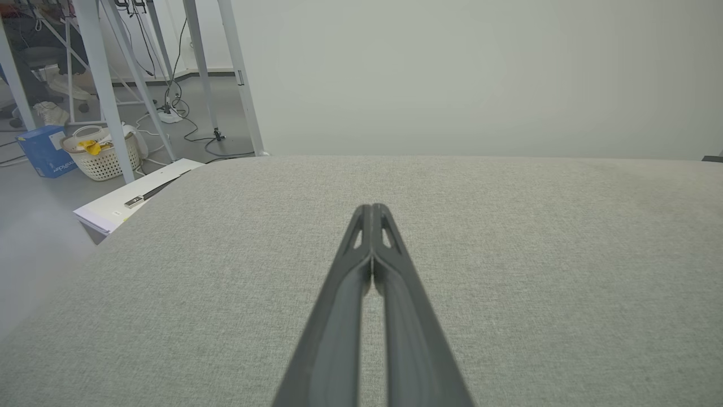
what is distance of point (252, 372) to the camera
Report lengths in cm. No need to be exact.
18
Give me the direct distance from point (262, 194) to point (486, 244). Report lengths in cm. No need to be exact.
27
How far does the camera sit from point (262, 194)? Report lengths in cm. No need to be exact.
36
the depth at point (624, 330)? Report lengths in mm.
195
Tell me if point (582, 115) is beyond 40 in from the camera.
No
